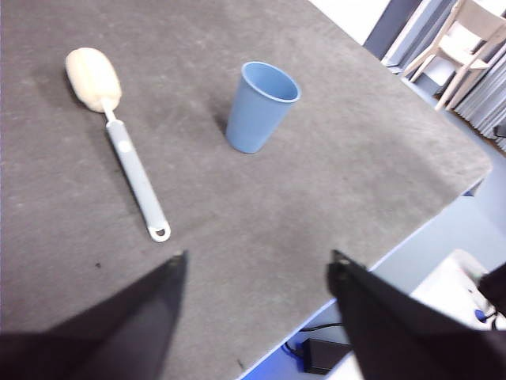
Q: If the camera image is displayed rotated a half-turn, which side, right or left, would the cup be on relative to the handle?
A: Left
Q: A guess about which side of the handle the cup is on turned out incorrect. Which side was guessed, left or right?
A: Left
